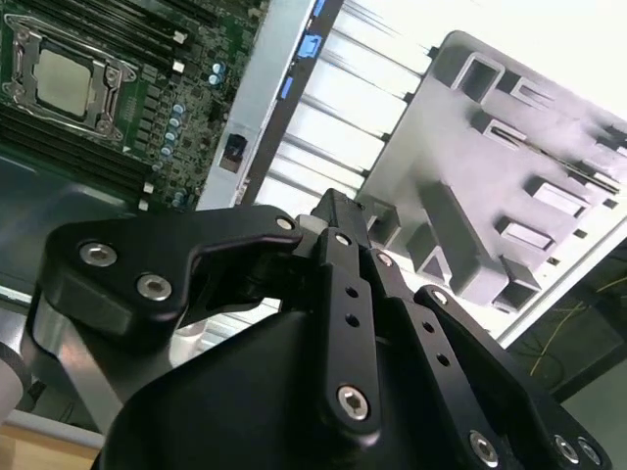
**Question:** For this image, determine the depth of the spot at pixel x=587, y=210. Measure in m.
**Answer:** 0.366

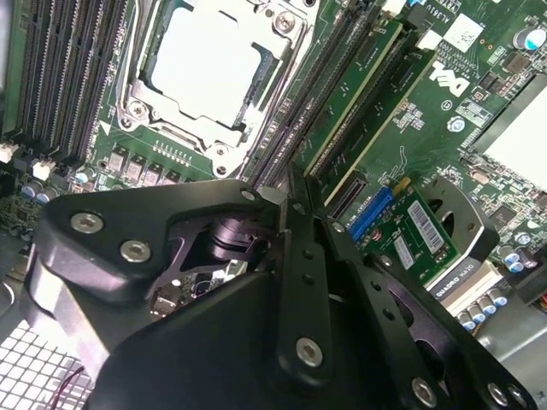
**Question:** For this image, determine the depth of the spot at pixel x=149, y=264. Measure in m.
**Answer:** 0.071

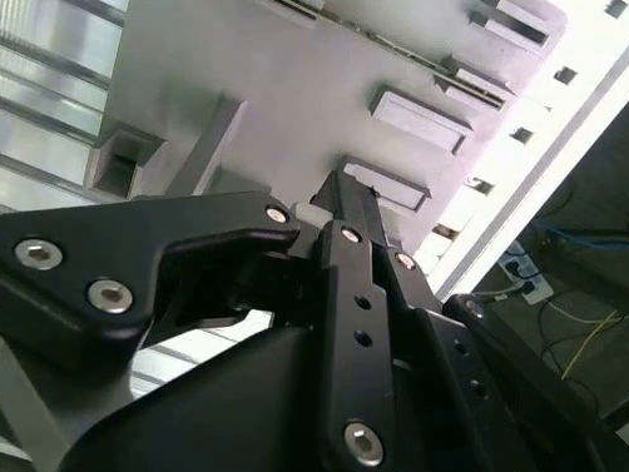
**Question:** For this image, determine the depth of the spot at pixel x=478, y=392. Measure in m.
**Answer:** 0.089

